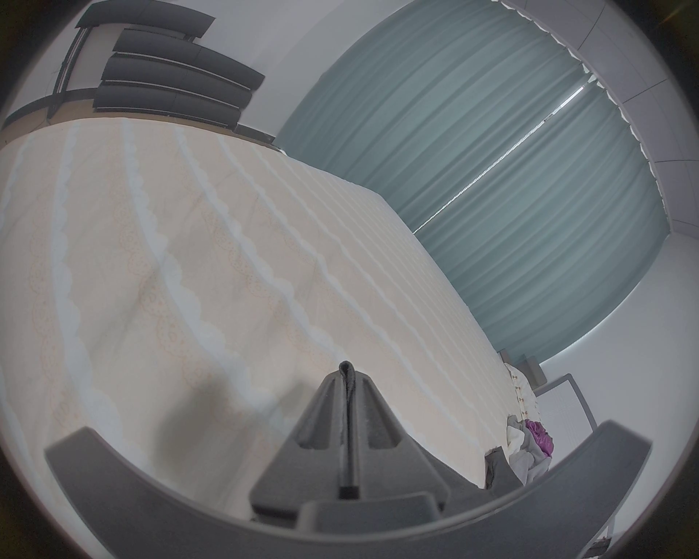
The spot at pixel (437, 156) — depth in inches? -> 45.9
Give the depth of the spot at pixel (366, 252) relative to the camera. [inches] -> 14.5
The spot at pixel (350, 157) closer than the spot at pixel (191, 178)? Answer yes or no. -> No
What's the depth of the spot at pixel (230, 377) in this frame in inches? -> 3.8
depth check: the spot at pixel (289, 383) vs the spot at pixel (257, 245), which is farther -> spot at pixel (257, 245)
